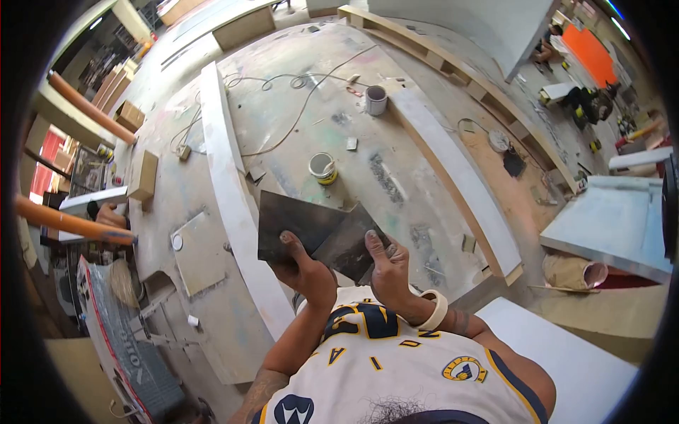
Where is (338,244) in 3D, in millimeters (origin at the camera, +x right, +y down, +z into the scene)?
(-15, 56, 335)

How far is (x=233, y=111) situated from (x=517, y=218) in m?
2.666

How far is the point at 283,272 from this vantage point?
301mm

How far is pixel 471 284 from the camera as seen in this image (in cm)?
126.6

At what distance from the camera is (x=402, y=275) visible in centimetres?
32.5

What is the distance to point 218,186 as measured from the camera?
1159mm

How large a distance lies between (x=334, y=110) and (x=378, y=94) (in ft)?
1.321

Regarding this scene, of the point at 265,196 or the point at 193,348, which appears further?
the point at 193,348

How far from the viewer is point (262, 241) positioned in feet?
0.935

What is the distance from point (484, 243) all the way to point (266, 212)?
4.653 ft

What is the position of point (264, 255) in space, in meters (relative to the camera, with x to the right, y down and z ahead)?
(-0.120, 0.067, 0.291)

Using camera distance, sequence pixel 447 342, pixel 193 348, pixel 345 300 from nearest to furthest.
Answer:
1. pixel 447 342
2. pixel 345 300
3. pixel 193 348

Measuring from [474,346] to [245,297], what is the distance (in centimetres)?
142.9

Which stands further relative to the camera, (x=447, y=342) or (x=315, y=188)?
(x=315, y=188)

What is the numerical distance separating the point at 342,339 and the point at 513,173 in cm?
191.7

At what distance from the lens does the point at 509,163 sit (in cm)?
147.7

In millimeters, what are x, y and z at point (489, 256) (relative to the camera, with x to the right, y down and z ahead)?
(951, 318, 1214)

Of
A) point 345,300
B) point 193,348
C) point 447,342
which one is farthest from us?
point 193,348

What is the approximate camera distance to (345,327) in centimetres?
36.3

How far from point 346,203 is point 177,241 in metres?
1.466

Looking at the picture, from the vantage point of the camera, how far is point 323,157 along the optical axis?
1343mm

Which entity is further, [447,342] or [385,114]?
[385,114]

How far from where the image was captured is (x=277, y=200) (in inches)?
11.26
